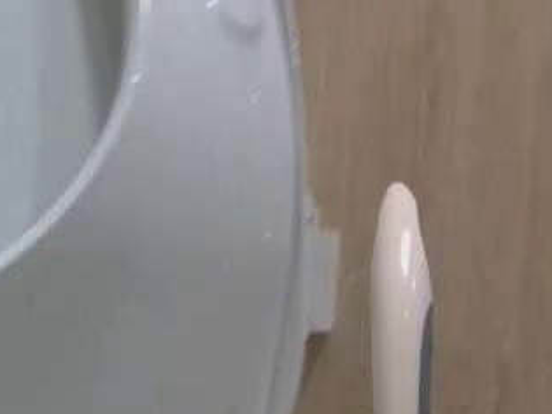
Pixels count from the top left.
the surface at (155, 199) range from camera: 10in
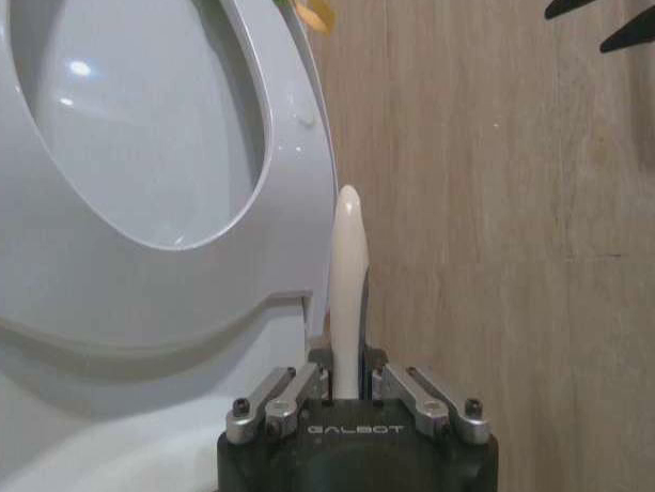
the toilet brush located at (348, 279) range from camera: 7in
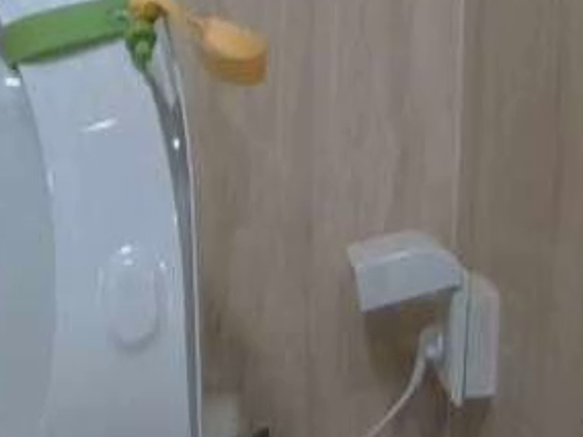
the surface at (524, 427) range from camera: 24in
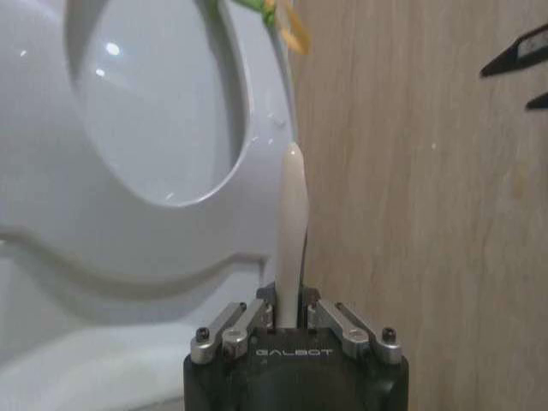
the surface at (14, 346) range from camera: 9in
